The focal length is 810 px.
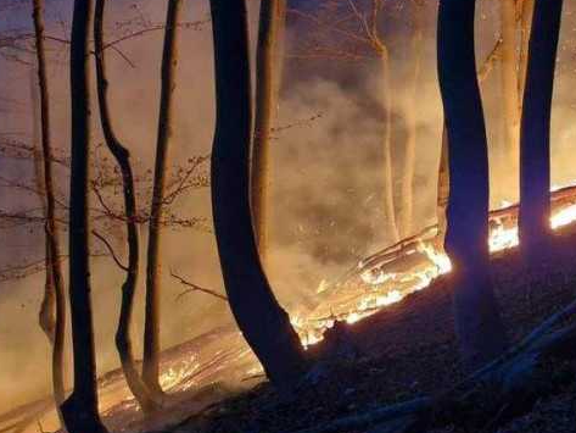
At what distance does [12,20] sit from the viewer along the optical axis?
26.9 m

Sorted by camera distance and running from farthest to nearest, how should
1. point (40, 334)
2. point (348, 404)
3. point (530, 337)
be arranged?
point (40, 334) → point (348, 404) → point (530, 337)

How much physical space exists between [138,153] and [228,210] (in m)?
18.2

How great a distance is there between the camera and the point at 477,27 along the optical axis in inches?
983

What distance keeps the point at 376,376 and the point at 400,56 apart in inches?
836

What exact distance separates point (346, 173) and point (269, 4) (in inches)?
561

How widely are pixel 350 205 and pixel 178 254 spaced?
564 cm

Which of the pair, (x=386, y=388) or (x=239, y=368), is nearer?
(x=386, y=388)

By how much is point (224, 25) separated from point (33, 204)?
19.0 meters

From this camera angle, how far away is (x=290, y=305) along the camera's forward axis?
747 inches

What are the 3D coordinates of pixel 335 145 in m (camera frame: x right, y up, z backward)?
(1.57, 2.33, -26.51)

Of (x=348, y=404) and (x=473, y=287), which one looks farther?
(x=348, y=404)

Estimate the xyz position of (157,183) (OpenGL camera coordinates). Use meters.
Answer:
(-1.86, 0.48, -11.76)

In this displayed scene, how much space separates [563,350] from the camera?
4720mm

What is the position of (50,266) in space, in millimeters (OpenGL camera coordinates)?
(-3499, -722, -12309)

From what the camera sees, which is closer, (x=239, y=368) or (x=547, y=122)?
(x=547, y=122)

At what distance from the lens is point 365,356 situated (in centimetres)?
802

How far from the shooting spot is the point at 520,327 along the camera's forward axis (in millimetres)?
6842

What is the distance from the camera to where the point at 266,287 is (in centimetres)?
738

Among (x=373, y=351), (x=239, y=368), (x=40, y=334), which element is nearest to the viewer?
(x=373, y=351)

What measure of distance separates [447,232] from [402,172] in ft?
66.8

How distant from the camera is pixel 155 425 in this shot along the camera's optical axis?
1113 centimetres

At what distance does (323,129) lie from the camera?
26.5 metres
